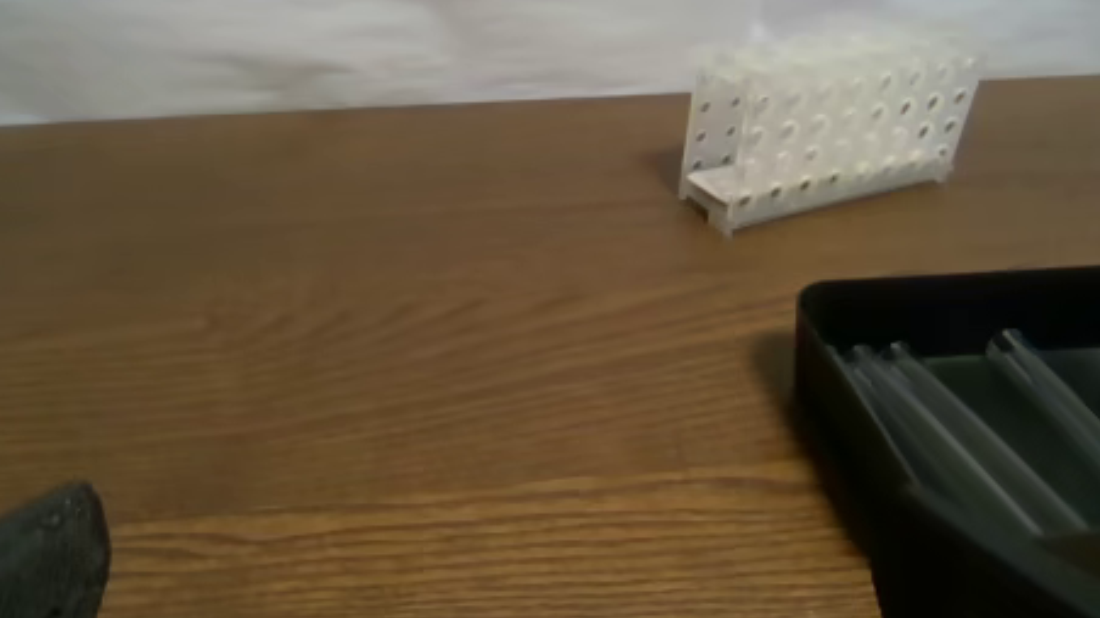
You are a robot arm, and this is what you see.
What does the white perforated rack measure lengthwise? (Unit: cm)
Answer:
About 17.0 centimeters
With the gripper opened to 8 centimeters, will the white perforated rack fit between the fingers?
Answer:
No
